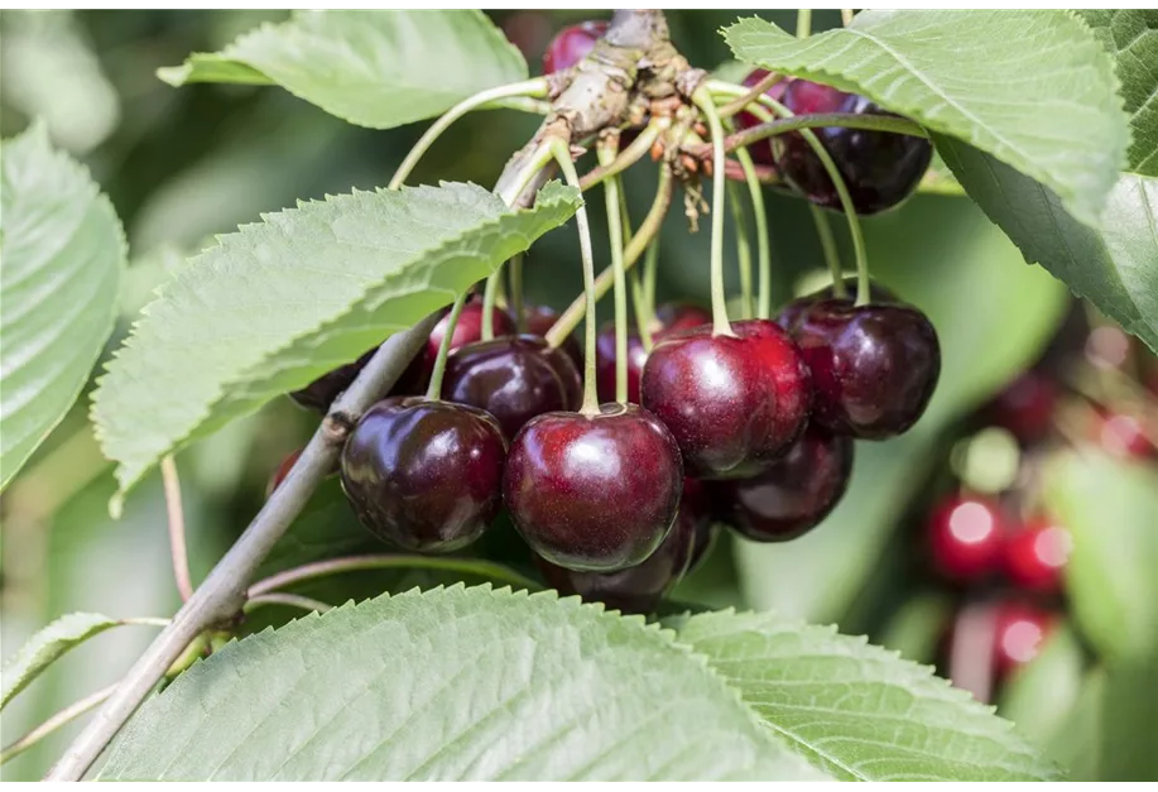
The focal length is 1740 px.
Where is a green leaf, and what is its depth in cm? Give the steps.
Position in the image: (453, 702)
Endpoints: (145, 702), (812, 768)
Size in pixels = √((812 − 145)² + (768 − 702)²) = 670 px
Physical size ≈ 8.9 cm
Depth = focal length × physical size / size in pixels = 1740 × 8.9 / 670 = 23.1 cm
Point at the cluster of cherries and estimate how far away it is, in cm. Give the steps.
Position in the image: (666, 432)
Endpoints: (358, 508), (933, 331)
Size in pixels = √((933 − 358)² + (508 − 331)²) = 602 px
Physical size ≈ 8.9 cm
Depth = focal length × physical size / size in pixels = 1740 × 8.9 / 602 = 25.7 cm
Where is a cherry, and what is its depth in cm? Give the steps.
Position in the image: (594, 486)
Endpoints: (507, 498), (682, 475)
Size in pixels = √((682 − 507)² + (498 − 475)²) = 177 px
Physical size ≈ 2.5 cm
Depth = focal length × physical size / size in pixels = 1740 × 2.5 / 177 = 24.6 cm
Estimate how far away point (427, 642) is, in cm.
23.8
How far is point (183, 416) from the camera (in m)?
0.205
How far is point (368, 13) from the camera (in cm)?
33.9
